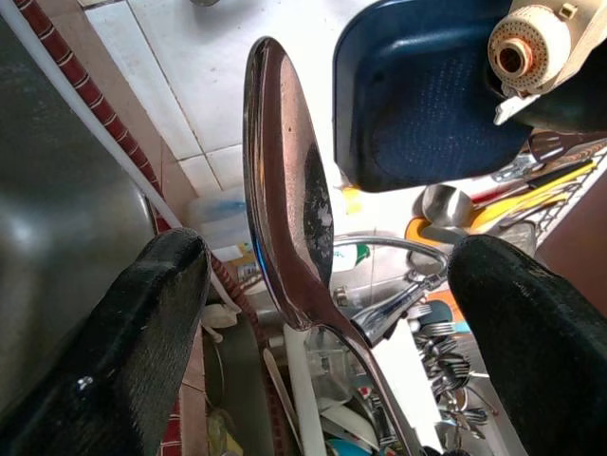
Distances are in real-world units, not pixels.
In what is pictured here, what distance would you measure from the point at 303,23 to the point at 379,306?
36.3 cm

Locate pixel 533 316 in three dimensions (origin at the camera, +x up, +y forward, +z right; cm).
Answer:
(-1.6, 7.0, 4.2)

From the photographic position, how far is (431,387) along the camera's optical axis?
2.293ft

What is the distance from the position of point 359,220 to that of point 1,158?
1.630 ft

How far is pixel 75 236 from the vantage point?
372mm

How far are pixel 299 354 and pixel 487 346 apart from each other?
76.6 cm

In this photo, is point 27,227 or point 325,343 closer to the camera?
point 27,227

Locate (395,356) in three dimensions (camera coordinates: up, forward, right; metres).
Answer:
(-0.241, 0.713, 0.171)

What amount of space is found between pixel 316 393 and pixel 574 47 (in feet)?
2.426

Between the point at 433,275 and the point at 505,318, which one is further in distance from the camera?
the point at 433,275

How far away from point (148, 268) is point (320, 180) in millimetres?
152

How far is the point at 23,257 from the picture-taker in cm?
35.8

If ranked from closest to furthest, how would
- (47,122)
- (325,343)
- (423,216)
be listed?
(47,122) → (423,216) → (325,343)

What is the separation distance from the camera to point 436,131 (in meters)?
0.445

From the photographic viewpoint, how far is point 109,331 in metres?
0.060

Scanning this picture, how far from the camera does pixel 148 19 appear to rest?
1.109 feet

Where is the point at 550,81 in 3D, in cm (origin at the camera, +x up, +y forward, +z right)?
(8.7, 22.5, 14.7)

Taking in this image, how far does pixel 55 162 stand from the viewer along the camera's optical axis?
333mm

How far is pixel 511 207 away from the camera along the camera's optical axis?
60.5cm

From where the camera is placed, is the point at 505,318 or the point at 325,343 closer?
the point at 505,318

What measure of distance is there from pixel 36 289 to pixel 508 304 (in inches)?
16.01

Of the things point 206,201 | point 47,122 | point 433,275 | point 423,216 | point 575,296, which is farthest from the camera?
point 423,216

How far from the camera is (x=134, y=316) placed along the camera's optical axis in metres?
0.063
